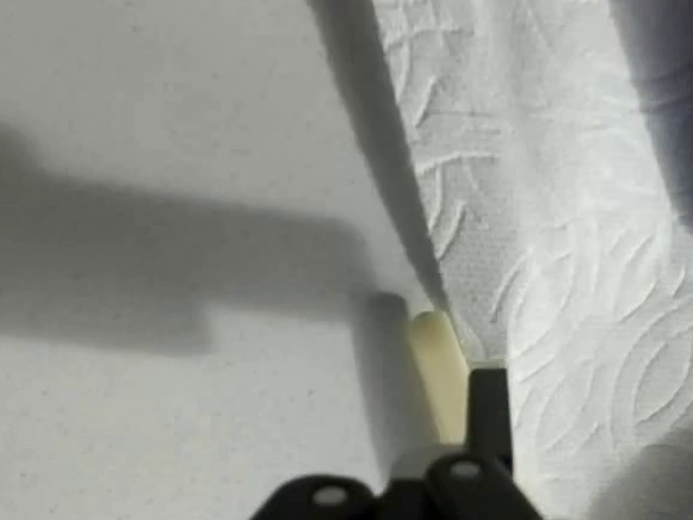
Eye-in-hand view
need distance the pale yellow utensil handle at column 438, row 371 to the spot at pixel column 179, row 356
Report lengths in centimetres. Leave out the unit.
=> 5.8
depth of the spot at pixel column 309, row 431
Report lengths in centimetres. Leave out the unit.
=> 20.6
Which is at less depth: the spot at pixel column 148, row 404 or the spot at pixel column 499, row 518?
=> spot at pixel column 499, row 518
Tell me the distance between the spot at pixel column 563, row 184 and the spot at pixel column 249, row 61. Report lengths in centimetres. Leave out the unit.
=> 7.4
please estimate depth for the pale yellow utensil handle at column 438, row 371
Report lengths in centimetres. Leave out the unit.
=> 20.2
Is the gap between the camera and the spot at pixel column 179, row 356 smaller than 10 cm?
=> no
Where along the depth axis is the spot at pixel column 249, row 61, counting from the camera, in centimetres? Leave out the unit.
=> 19.4
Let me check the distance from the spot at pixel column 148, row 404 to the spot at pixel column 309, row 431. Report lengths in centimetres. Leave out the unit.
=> 3.6
